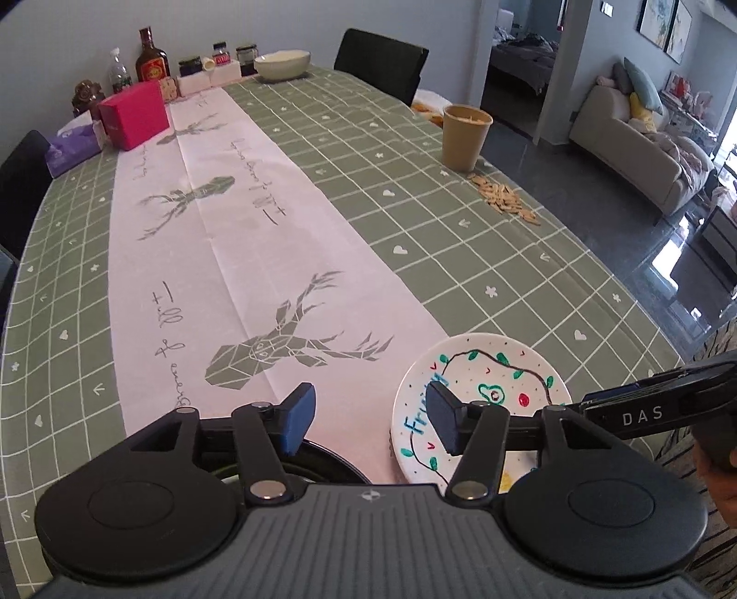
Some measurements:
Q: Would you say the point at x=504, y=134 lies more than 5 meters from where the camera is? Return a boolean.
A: false
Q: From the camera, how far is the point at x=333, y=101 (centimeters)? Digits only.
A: 62.6
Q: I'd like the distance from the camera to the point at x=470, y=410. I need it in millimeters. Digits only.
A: 101
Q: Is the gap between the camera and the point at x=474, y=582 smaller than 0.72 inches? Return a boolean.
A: false
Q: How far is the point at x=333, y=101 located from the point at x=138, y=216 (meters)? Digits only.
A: 0.455
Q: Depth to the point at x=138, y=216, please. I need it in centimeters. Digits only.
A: 39.6
